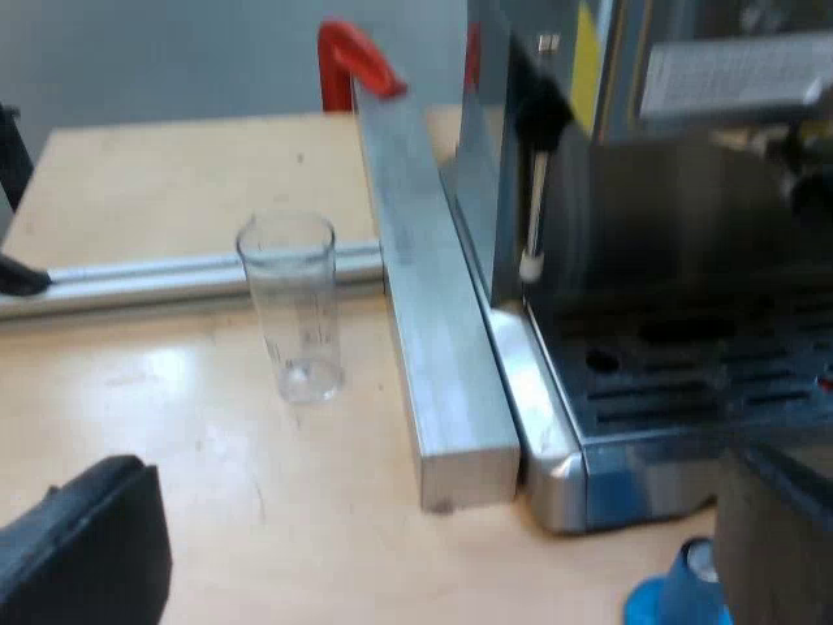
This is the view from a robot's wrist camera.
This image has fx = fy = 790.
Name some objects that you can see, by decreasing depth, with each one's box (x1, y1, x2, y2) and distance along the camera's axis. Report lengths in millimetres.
red clamp: [318, 20, 407, 112]; 742 mm
silver metal beam: [0, 242, 383, 322]; 533 mm
clear drinking glass: [237, 211, 344, 404]; 447 mm
silver espresso machine: [445, 0, 833, 533]; 426 mm
silver metal beam: [355, 85, 519, 512]; 396 mm

